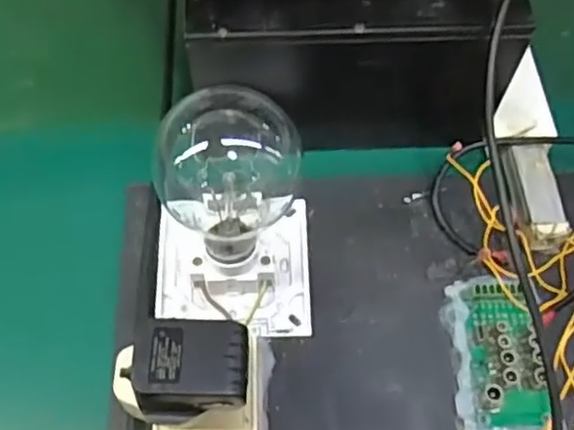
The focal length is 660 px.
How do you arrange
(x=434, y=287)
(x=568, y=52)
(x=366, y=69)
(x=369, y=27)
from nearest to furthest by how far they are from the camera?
(x=369, y=27), (x=434, y=287), (x=366, y=69), (x=568, y=52)

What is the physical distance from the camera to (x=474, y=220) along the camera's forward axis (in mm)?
405

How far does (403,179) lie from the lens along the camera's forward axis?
1.397 feet

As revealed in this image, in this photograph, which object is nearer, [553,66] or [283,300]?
[283,300]

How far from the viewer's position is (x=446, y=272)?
1.287 feet

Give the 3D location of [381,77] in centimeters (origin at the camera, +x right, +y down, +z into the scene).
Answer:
(6.2, -9.0, 44.8)

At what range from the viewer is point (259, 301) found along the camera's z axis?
1.225 ft

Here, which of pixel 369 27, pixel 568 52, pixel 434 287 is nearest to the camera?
pixel 369 27

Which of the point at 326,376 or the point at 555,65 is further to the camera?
the point at 555,65

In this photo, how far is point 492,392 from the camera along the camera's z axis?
34.1cm

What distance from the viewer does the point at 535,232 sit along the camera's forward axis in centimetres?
38.3

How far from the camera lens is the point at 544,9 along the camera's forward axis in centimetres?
105.3

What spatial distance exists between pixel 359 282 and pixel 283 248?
0.049 meters

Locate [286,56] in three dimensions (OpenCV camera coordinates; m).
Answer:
(0.000, -0.103, 0.443)

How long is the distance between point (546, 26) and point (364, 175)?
0.770m

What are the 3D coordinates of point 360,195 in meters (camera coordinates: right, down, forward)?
(0.046, -0.012, 0.418)

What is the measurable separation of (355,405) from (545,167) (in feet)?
0.599

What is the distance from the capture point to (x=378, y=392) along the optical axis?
35.4 cm

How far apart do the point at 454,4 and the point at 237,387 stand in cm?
22.7

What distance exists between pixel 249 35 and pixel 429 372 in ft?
0.670

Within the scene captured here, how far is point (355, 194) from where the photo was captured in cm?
41.8

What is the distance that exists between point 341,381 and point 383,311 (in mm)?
49
